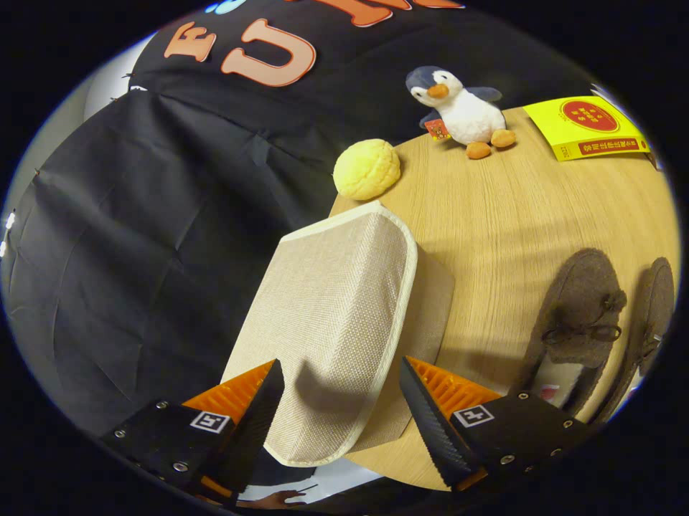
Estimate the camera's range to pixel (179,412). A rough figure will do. 56 mm
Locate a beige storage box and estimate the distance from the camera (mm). (333,314), 161 mm
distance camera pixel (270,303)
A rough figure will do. 248 mm
